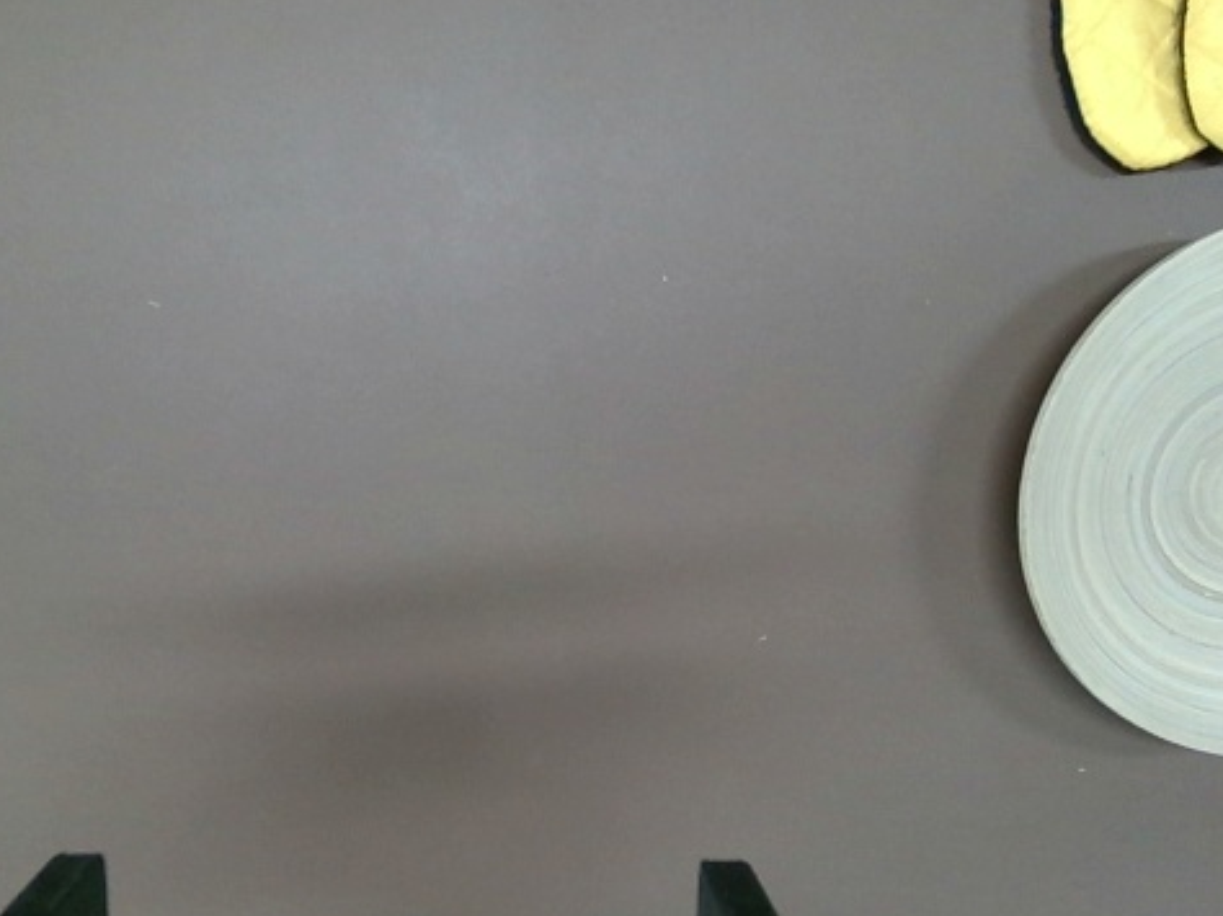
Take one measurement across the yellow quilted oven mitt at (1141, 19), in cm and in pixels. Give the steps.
Actual span ≈ 5.8 cm
Edges: (1063, 21), (1184, 19)
Apparent span = √((1184 − 1063)² + (21 − 19)²) = 121 px
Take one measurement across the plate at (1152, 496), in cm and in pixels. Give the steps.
Actual span ≈ 25.7 cm
Edges: (1153, 267), (1153, 731)
Apparent span = 731 − 267 = 464 px
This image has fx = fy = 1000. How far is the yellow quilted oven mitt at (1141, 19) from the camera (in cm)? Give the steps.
Depth = focal length × actual span / apparent span = 1000 × 5.8 / 121 = 47.9 cm
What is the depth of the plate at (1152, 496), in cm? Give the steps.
Depth = focal length × actual span / apparent span = 1000 × 25.7 / 464 = 55.4 cm
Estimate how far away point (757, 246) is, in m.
0.546
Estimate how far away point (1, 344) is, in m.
0.554
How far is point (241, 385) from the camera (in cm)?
55.6
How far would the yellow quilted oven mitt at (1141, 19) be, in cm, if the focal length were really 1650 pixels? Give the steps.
Depth = focal length × actual span / apparent span = 1650 × 5.8 / 121 = 79.1 cm
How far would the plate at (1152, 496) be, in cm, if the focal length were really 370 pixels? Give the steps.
Depth = focal length × actual span / apparent span = 370 × 25.7 / 464 = 20.5 cm
